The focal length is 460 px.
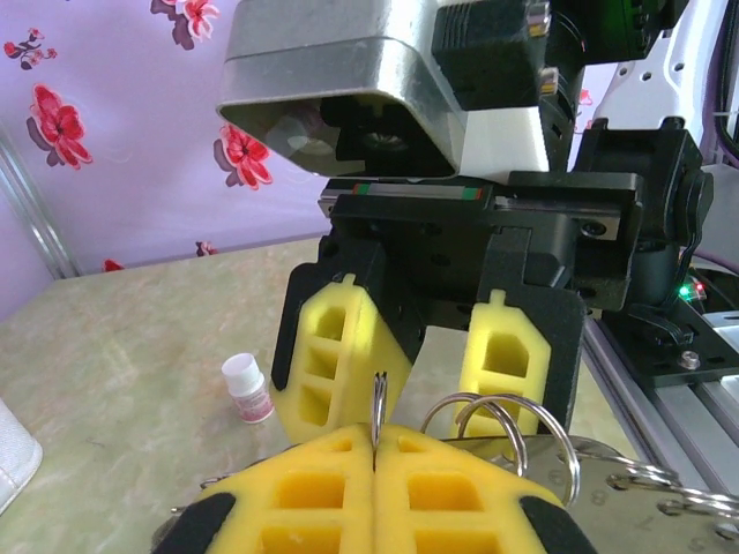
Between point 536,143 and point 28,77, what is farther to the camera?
point 28,77

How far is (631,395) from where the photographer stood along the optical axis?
0.31m

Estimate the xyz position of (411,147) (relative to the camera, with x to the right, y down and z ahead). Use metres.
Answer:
(0.009, -0.029, 0.102)

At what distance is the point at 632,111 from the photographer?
30.8 cm

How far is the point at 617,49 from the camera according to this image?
0.19m

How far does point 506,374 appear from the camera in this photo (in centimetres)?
11.7

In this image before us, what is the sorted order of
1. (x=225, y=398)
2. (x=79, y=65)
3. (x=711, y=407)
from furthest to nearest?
1. (x=79, y=65)
2. (x=225, y=398)
3. (x=711, y=407)

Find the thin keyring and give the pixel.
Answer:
(378, 404)

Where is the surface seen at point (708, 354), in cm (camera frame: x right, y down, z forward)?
(23.9, 5.5, 31.6)

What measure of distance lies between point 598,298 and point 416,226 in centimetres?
6.0

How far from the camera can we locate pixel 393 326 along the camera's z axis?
151 millimetres

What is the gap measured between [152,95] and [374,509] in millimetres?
716

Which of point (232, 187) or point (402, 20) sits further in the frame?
point (232, 187)

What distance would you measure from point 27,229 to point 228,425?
588mm

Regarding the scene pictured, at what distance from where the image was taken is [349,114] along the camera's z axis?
0.09m

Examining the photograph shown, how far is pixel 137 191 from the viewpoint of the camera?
709 mm

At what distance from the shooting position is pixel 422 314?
0.17 meters

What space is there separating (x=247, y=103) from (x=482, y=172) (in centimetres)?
7.6
